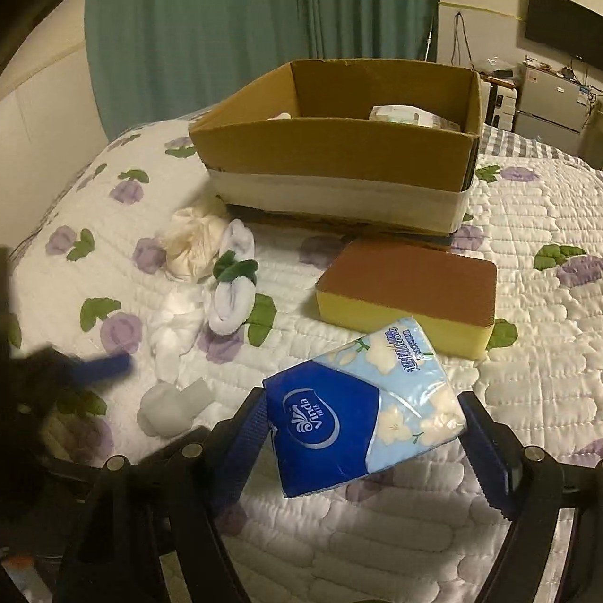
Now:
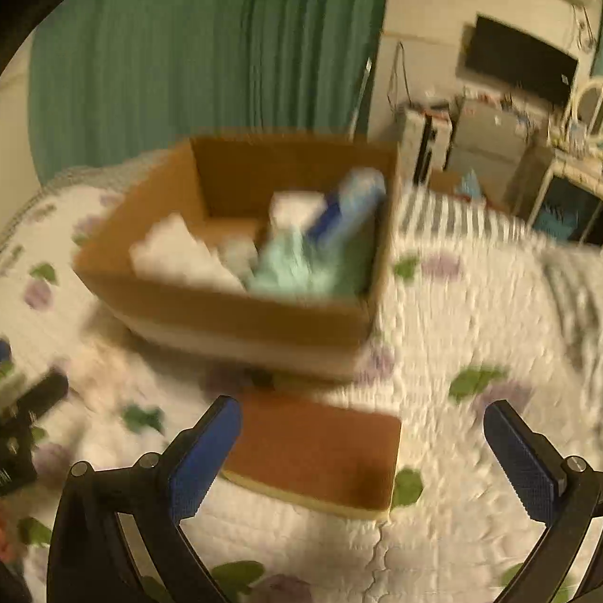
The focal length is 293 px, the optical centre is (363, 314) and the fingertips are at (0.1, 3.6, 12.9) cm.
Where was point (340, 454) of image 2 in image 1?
[443, 284]
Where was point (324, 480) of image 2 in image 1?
[431, 303]
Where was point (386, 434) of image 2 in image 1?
[485, 273]
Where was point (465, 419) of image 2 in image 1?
[551, 282]
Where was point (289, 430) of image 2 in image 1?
[394, 266]
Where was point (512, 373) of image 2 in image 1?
[589, 249]
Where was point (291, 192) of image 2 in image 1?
[383, 106]
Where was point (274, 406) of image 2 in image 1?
[378, 249]
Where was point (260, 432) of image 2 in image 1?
[367, 267]
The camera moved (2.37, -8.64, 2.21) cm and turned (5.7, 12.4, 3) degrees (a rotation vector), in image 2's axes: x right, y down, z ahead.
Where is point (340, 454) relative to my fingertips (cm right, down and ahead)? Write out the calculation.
Match in image 1: (443, 284)
Lens distortion: too large to triangulate
Depth by eye ≈ 16.0 cm
Right of the camera ≈ -1.4 cm
Down from the camera ≈ 8.3 cm
Offset = (right, down, depth) − fingertips = (-1.4, 8.3, 16.0) − (0.1, 3.6, 12.9) = (-1.5, 4.7, 3.1) cm
Between the fingers? no
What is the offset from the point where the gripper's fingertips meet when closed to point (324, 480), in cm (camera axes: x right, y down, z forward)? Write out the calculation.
Match in image 1: (431, 303)
Lens distortion: too large to triangulate
Depth by eye ≈ 14.6 cm
Right of the camera ≈ -2.2 cm
Down from the camera ≈ 9.4 cm
Offset = (right, down, depth) − fingertips = (-2.2, 9.4, 14.6) − (0.1, 3.6, 12.9) = (-2.3, 5.8, 1.7) cm
Between the fingers? no
